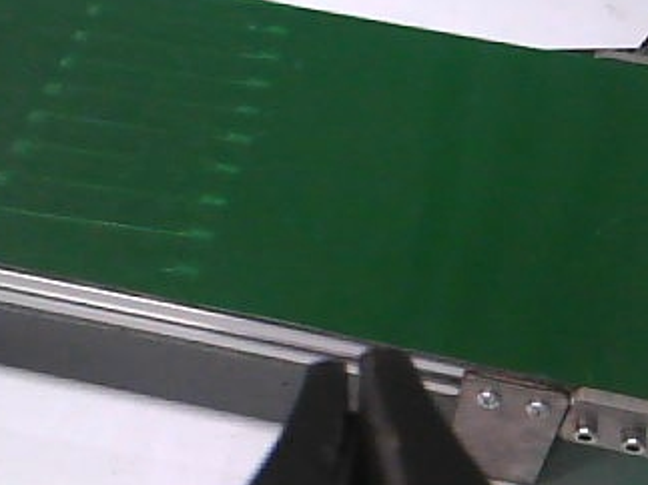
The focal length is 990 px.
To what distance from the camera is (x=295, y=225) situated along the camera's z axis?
0.339 m

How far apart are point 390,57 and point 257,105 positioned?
0.191 feet

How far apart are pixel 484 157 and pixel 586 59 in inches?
2.74

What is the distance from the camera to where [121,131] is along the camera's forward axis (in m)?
0.359

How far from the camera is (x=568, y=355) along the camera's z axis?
0.314m

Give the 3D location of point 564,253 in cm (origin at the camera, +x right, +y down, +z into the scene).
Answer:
(8.2, 0.4, 33.7)

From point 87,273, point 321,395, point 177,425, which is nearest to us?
point 321,395

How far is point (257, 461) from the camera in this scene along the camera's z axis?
36.2 cm

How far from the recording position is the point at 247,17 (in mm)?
396

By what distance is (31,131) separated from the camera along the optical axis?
1.171 ft

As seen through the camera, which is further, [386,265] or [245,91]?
[245,91]

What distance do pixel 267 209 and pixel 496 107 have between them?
0.100 meters

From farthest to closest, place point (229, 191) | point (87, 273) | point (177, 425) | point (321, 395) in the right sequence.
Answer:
point (177, 425)
point (229, 191)
point (87, 273)
point (321, 395)

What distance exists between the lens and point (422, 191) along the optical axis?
0.349m

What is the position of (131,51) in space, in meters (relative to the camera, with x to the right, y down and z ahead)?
(-0.075, -0.074, 0.382)

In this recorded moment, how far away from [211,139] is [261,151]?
0.019 meters

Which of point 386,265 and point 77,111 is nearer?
point 386,265

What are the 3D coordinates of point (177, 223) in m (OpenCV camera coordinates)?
(-0.050, -0.007, 0.337)

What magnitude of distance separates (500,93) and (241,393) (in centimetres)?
15.0

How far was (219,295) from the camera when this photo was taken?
1.057 ft

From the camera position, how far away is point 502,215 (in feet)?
1.132

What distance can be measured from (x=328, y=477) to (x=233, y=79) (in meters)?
0.303
